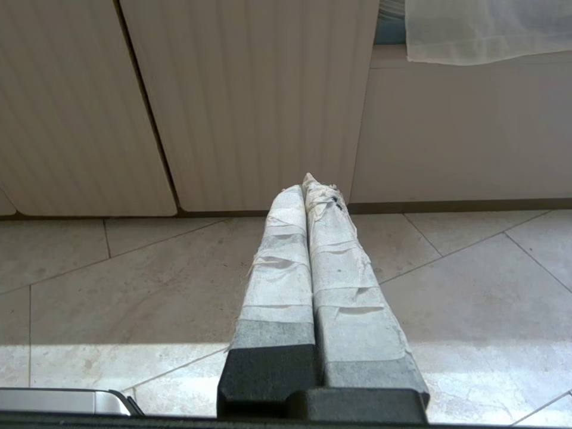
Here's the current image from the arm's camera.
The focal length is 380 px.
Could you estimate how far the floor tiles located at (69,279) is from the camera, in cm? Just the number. 86.4
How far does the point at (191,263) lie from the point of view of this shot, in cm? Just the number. 89.0
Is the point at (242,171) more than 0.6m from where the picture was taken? yes
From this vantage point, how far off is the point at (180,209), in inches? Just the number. 38.8
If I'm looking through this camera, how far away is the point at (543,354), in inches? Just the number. 28.9
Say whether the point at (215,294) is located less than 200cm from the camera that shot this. yes
